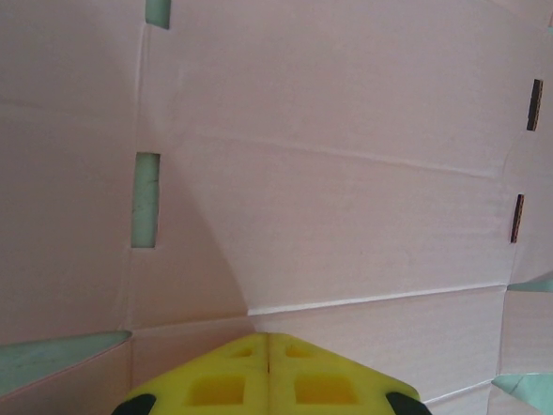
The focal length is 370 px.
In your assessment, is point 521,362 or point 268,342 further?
point 521,362

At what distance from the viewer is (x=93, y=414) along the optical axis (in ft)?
0.242

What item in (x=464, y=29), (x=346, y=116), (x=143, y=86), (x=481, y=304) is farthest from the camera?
(x=481, y=304)

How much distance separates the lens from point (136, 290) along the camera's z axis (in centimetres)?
7.5

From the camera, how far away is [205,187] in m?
0.081

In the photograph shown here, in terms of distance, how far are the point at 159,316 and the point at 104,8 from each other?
0.202 ft

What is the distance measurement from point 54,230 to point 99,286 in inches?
0.55

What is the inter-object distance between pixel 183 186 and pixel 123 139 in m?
0.015

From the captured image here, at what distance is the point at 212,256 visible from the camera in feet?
0.273

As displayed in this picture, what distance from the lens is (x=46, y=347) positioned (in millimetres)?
68

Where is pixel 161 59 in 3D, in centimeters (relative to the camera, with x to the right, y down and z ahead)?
(-2.3, -3.0, 7.4)

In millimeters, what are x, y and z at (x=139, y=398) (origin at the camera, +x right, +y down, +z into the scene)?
(-23, 33, 61)

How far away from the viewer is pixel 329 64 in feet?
0.312

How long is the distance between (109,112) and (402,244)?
3.59 inches

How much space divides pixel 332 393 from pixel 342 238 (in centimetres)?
4.3

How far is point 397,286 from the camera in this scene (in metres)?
0.118

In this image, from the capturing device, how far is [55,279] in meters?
0.067

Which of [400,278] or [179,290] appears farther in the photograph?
[400,278]

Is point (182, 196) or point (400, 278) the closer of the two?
point (182, 196)

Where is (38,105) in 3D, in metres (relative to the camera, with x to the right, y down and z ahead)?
(-0.042, -0.018, 0.063)

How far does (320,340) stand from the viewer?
10.4cm

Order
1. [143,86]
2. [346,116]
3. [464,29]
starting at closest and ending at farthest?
[143,86]
[346,116]
[464,29]
